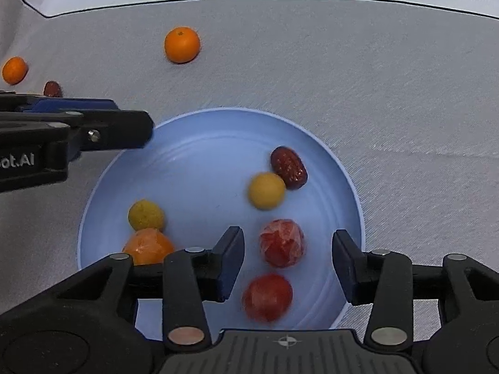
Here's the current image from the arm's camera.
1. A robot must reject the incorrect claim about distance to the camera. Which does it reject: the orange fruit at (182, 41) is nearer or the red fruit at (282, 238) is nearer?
the orange fruit is nearer
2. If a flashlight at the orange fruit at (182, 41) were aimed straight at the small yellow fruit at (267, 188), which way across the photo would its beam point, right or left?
right
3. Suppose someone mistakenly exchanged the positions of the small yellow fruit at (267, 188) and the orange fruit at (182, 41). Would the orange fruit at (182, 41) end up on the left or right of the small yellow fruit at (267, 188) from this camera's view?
right
